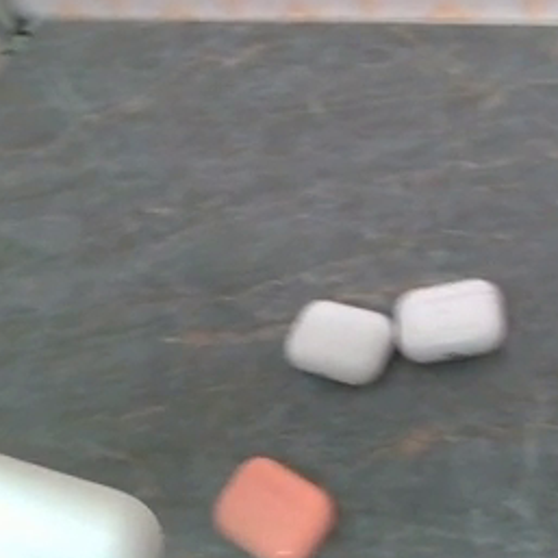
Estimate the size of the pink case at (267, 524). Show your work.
Real size ≈ 4.3 cm
Edge pixels: (248, 553), (299, 477)
Size in pixels = √((299 − 248)² + (553 − 477)²) = 92 px
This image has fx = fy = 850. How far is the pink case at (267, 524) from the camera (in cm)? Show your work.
Distance = focal length × real size / size in pixels = 850 × 4.3 / 92 = 39.7 cm
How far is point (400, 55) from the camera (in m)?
0.661
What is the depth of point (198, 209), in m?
0.611
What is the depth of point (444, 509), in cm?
42.0
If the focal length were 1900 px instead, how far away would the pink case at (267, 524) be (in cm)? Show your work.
Distance = focal length × real size / size in pixels = 1900 × 4.3 / 92 = 88.8 cm
